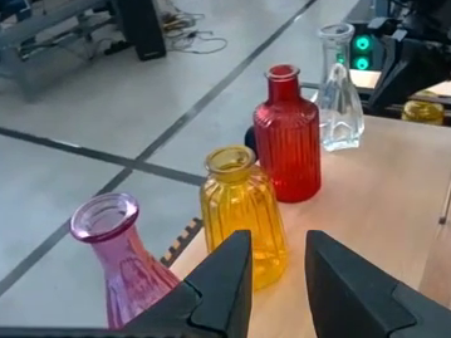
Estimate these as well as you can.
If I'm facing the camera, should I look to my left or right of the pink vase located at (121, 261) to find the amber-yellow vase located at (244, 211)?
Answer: left
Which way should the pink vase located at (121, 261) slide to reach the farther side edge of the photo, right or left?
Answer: right
